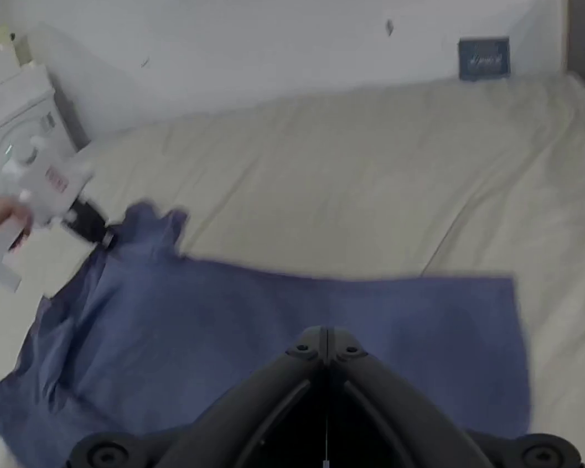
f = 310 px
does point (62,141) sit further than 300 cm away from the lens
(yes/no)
no
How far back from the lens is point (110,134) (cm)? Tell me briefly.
Approximately 127.9 cm.
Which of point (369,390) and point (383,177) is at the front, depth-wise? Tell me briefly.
Should be point (369,390).
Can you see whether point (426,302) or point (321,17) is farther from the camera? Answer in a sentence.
Point (321,17) is deeper.
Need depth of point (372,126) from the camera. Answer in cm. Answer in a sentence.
The camera is 62.7 cm from point (372,126).
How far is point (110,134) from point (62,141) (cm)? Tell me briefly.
About 31.5 cm, straight-line.
